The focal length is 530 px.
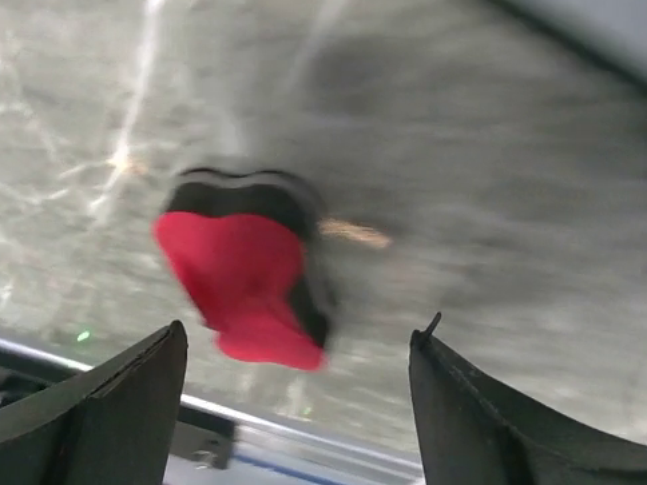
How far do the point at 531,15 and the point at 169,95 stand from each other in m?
0.077

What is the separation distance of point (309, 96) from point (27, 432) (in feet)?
0.267

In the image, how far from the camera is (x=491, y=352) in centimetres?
17.0

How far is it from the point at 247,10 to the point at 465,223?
70 mm

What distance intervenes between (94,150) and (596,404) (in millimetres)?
181

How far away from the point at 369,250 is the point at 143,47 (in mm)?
75

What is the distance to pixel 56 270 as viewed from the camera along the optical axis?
197 millimetres

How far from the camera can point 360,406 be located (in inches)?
8.93

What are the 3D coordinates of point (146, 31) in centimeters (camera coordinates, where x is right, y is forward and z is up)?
(-3.7, 11.1, 4.4)

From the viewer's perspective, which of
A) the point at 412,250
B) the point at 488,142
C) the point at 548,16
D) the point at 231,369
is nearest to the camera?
the point at 548,16

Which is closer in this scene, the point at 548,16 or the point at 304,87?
the point at 548,16

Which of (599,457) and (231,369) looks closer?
(599,457)

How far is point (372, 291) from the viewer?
161mm

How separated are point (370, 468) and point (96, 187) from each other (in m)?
0.210

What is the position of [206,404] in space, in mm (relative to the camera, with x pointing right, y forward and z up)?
(-61, 268, -85)

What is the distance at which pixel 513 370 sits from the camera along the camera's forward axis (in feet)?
0.576

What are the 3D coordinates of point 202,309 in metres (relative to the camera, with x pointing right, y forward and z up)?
(-0.035, 0.149, -0.019)

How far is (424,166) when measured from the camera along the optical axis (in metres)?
0.120

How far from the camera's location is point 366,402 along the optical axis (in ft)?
0.727

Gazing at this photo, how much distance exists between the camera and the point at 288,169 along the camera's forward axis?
131 mm

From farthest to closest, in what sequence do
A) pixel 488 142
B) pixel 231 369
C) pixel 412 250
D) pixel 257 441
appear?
pixel 257 441
pixel 231 369
pixel 412 250
pixel 488 142

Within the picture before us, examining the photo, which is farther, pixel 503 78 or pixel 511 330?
pixel 511 330

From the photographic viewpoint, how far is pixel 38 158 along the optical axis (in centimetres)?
15.0
